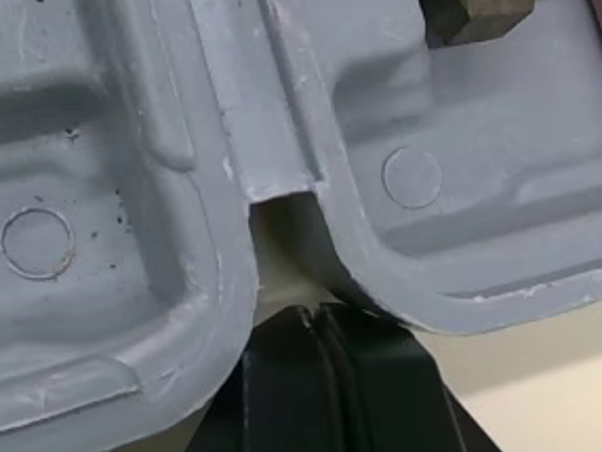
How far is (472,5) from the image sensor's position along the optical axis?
0.316 feet

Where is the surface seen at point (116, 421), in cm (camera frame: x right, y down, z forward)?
(-1.7, 1.8, 7.2)

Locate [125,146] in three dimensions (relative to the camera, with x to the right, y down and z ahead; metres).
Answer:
(-0.018, -0.008, 0.084)

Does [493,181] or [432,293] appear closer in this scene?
[432,293]

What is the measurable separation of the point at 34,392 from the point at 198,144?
2.7 centimetres

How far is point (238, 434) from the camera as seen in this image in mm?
73

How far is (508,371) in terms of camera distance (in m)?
0.108

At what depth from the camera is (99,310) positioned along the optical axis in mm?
88

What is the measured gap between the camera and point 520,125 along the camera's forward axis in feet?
0.354

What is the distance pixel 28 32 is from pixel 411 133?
47 millimetres

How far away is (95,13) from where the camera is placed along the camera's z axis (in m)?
0.083

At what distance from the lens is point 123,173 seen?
0.285ft

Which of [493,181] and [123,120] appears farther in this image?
[493,181]

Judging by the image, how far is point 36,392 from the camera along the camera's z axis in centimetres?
7.0

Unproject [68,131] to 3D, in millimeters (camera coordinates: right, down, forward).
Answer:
(-26, -10, 90)

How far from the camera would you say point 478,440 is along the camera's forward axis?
7.3cm

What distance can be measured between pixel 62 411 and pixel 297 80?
3.9 centimetres

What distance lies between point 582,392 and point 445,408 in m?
0.045

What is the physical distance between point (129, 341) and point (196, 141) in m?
0.020
